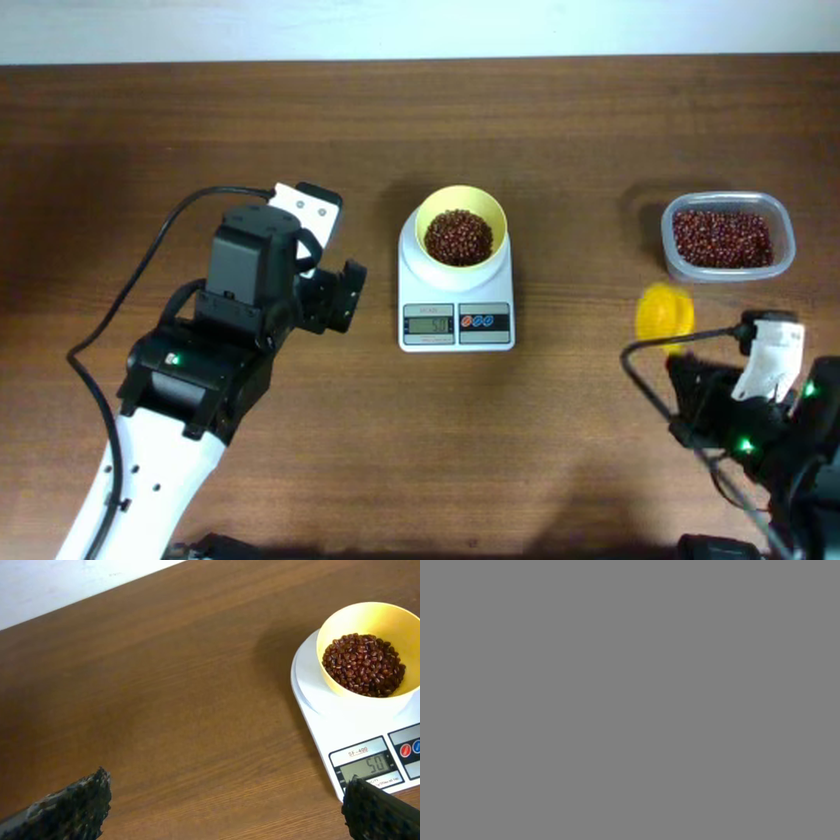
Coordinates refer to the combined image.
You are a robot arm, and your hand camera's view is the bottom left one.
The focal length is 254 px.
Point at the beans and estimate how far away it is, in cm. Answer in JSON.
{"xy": [363, 665], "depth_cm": 29.9}
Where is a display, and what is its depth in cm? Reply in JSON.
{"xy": [367, 764], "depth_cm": 29.1}
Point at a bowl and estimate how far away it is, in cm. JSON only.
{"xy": [417, 646], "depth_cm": 27.8}
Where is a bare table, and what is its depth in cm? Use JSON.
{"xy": [177, 677], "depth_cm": 39.9}
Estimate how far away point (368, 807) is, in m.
0.08
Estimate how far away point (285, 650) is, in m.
0.38
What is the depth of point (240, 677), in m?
0.38
